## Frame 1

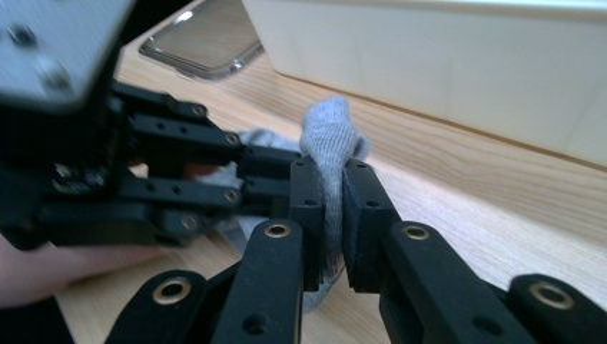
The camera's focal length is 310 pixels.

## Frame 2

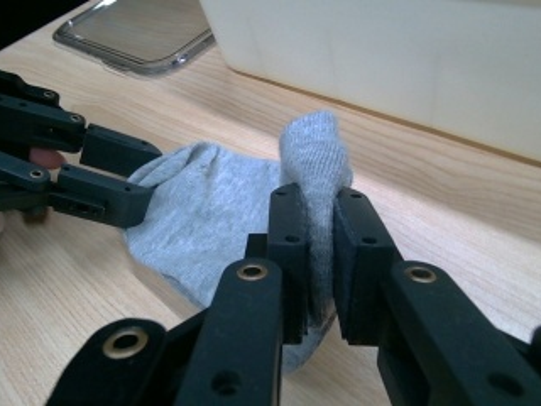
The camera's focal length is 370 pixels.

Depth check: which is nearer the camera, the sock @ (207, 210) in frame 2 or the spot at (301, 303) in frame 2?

the spot at (301, 303) in frame 2

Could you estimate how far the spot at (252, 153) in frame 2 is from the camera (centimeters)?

around 21.2 cm

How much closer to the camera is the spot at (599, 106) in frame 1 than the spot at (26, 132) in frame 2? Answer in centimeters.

6.8 cm

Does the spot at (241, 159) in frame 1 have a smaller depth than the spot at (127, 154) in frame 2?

yes

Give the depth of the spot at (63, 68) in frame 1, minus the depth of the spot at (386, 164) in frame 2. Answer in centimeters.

-9.7 cm

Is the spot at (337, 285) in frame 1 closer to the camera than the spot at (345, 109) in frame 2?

yes

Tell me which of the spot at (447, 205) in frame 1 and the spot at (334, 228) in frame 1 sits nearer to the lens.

the spot at (334, 228) in frame 1

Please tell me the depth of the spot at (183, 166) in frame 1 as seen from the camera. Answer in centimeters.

around 16.0 cm

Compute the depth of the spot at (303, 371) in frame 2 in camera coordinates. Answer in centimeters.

around 13.2 cm

